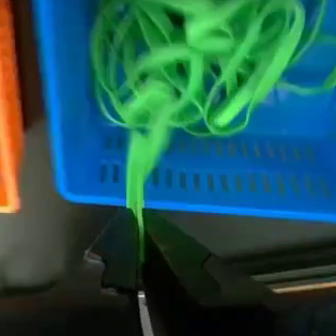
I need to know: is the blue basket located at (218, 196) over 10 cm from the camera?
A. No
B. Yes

B. Yes

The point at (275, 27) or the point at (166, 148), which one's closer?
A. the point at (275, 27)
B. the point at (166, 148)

A. the point at (275, 27)

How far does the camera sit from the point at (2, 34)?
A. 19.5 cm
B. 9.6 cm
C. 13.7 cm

C. 13.7 cm

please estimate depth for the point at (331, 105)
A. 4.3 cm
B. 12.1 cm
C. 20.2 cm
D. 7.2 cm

C. 20.2 cm

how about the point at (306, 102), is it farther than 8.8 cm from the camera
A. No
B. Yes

B. Yes

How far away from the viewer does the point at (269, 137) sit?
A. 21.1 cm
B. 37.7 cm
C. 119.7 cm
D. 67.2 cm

A. 21.1 cm

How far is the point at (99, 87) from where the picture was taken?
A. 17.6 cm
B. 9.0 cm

A. 17.6 cm

